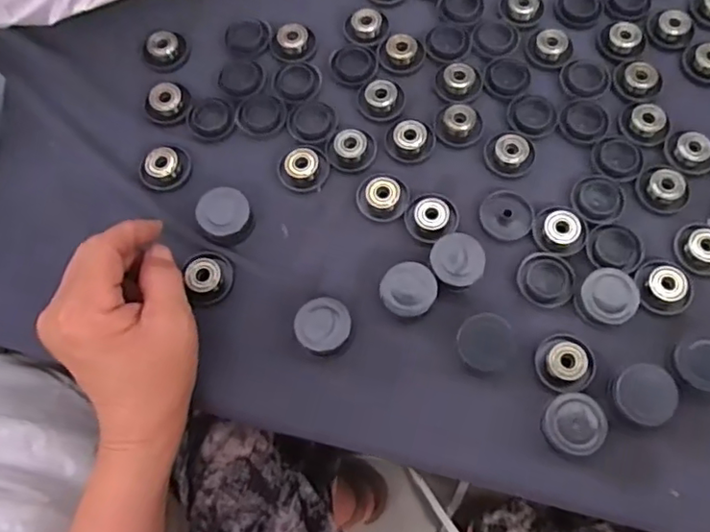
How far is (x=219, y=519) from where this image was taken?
1.251 feet

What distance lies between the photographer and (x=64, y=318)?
29.7cm

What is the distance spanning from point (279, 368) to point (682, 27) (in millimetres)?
362

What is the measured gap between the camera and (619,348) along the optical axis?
347 mm

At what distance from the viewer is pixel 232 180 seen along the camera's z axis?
0.400m

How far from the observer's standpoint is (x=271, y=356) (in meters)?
0.354

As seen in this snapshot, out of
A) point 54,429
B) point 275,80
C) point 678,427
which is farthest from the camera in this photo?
point 275,80

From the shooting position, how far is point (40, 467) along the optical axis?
1.176 feet

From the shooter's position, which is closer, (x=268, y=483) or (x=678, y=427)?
(x=678, y=427)

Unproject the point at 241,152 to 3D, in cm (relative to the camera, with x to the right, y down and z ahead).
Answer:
(-7.7, -7.8, 40.9)

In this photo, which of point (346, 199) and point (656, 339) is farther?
point (346, 199)

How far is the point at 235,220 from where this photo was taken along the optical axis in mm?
374

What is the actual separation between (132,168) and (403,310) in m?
0.210

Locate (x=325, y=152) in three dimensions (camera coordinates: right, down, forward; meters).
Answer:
(-0.020, -0.076, 0.398)

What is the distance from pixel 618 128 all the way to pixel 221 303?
0.927ft

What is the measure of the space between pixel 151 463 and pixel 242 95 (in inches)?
9.73

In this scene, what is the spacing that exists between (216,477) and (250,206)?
17.4 cm

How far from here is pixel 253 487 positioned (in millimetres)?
385

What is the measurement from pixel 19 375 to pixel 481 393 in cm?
29.2

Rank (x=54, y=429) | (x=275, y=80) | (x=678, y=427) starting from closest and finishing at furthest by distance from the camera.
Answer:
(x=678, y=427)
(x=54, y=429)
(x=275, y=80)

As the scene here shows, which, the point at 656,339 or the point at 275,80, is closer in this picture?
the point at 656,339

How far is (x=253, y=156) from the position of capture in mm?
407

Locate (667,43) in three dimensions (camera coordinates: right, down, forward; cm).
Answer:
(22.2, -15.8, 41.7)
